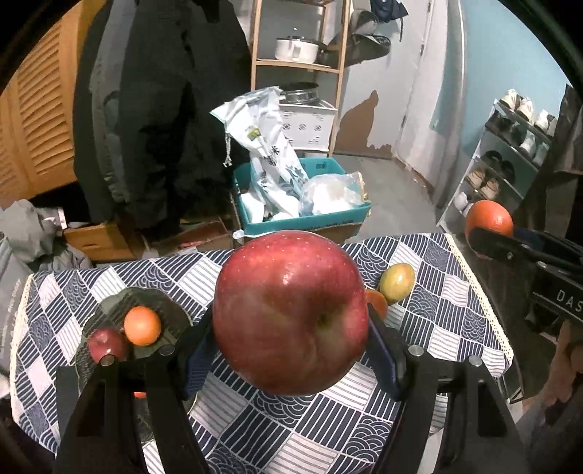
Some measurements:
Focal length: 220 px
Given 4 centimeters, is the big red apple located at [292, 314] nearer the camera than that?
No
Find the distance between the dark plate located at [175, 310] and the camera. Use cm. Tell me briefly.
Around 28.8 centimeters.
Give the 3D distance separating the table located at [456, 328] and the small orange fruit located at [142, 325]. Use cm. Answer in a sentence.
They're about 57.1 centimeters apart.
